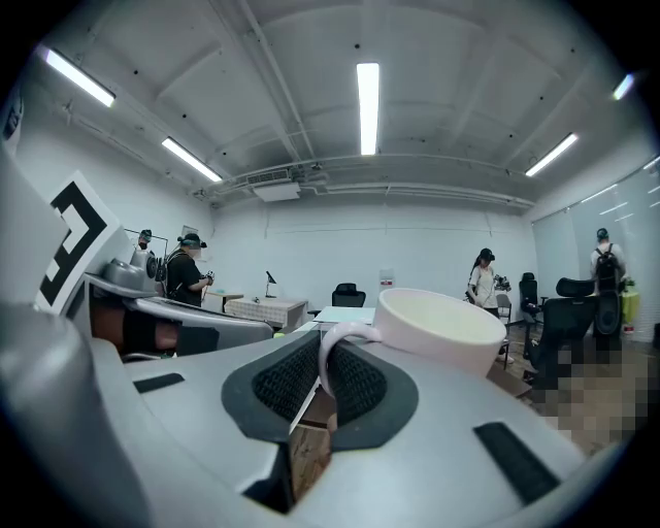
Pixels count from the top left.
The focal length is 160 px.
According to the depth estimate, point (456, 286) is 2.43 m from the camera.
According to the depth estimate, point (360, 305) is 2.00 m from the camera.
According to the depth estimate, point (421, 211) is 2.77 m from the camera.
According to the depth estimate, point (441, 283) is 2.50 m from the camera.
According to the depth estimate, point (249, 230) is 3.44 m from the camera.
